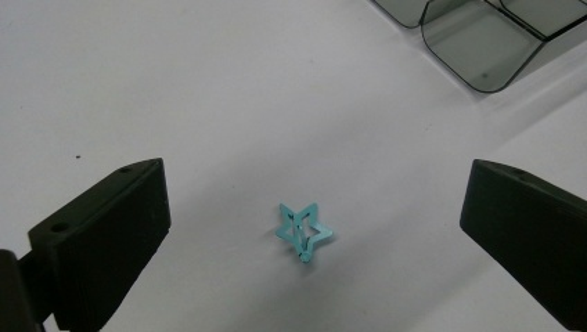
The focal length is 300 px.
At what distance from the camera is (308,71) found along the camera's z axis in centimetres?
18.5

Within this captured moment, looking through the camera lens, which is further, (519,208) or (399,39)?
(399,39)

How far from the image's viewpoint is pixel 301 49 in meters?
0.193

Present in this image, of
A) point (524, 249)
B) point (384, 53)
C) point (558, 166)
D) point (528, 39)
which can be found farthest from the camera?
point (384, 53)

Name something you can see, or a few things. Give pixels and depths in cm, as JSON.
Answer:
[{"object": "counter", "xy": [208, 104], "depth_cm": 18.1}, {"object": "teal star clip", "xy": [302, 230], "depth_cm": 14.5}]

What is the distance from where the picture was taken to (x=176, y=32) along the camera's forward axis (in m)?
0.210

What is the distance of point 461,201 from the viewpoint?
14.5 cm

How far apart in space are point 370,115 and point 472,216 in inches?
3.64

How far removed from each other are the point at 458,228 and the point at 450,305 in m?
0.034

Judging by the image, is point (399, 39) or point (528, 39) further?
point (399, 39)

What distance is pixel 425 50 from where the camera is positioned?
0.184 metres

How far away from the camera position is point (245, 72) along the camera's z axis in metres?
0.189

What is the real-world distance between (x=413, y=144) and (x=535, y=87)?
3.12 inches

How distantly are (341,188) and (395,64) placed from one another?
0.087 m

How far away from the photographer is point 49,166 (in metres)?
0.173

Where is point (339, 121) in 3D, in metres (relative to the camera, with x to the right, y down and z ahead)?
(0.026, -0.025, 0.169)

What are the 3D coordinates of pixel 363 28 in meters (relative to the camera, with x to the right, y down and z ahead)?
(0.045, -0.090, 0.196)

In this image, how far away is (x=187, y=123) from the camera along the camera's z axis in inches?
6.97
